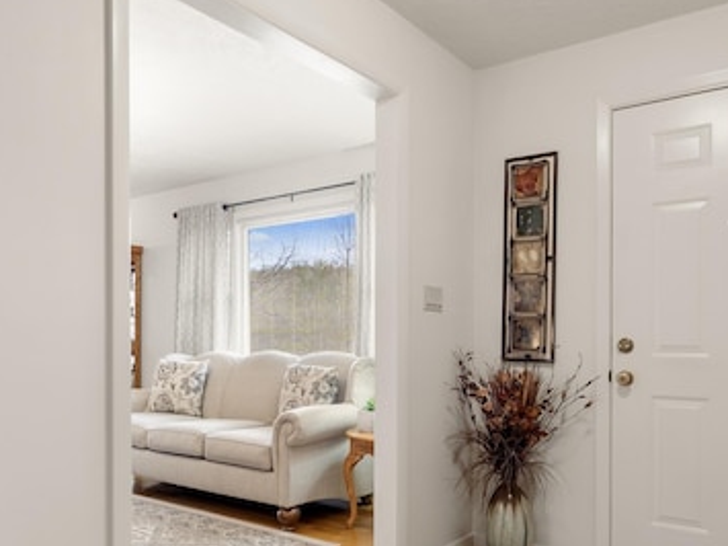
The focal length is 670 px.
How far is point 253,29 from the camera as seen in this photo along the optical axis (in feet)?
7.57

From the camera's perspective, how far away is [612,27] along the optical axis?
2.97 meters

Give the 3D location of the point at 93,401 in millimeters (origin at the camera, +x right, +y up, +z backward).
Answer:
(-672, -322, -1693)

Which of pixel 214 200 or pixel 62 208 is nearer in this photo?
pixel 62 208

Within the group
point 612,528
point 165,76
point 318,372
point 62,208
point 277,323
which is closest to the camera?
point 62,208

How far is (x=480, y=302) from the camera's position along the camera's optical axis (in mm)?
3336

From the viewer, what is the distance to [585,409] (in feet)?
9.78

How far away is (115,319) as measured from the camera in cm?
174

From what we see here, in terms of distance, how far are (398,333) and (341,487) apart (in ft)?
5.38

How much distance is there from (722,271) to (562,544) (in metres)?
1.41

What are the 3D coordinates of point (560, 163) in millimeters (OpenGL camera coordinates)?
(919, 506, -3138)

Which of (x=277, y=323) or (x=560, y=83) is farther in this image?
(x=277, y=323)

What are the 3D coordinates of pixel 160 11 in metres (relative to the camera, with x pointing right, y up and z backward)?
(-0.86, 1.11, -2.98)

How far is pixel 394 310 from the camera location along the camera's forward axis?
2867 mm

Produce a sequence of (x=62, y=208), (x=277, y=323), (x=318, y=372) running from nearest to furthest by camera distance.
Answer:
(x=62, y=208), (x=318, y=372), (x=277, y=323)

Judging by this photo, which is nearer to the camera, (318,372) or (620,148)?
(620,148)

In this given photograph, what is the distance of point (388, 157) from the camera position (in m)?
2.91

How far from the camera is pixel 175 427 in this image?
4.47m

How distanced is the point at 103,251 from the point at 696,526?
8.20ft

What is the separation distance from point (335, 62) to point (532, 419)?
1716 millimetres

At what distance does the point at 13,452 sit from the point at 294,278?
3.96 m

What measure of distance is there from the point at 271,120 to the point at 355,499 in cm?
243

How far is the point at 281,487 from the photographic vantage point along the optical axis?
3.81 metres
